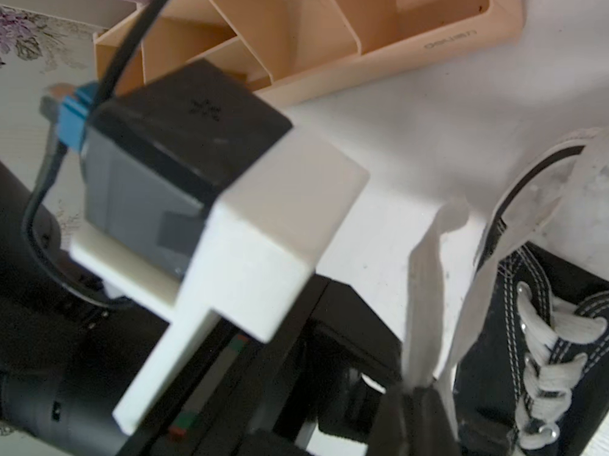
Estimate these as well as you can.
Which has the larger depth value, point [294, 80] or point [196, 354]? point [294, 80]
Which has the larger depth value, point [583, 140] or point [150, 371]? point [583, 140]
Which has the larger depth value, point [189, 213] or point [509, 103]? point [509, 103]
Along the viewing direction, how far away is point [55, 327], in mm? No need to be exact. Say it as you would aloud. one hundred sixty-three millimetres
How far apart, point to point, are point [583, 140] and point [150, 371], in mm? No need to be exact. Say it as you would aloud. one hundred seventy-three millimetres
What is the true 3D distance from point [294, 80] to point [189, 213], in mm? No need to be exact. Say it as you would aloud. one hundred ninety-one millimetres
